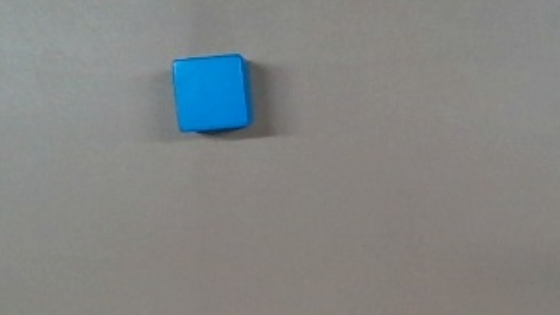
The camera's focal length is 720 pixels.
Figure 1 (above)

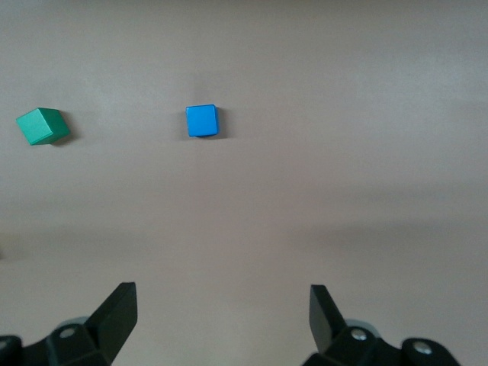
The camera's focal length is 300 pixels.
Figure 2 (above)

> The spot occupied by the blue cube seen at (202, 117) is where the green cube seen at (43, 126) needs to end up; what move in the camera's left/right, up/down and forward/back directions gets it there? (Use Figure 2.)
Right: 27.4 cm, up: 1.1 cm and back: 0.9 cm
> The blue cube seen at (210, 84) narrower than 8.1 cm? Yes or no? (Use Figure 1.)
Yes
